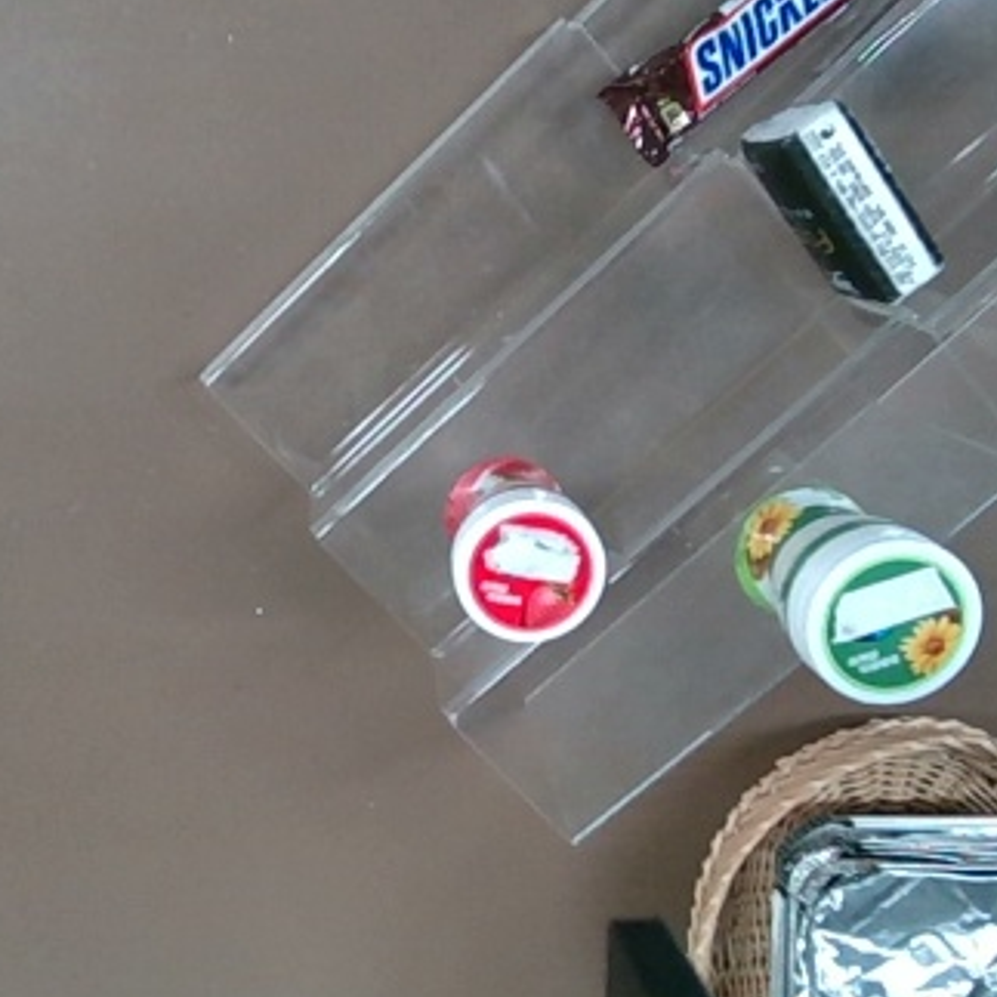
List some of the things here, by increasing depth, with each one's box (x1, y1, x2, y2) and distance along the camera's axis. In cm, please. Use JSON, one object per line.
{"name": "white round object", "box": [781, 525, 985, 707], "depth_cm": 35.5}
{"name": "white round object", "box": [451, 488, 608, 642], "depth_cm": 38.7}
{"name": "chocolate bar", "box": [741, 102, 941, 302], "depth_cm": 42.2}

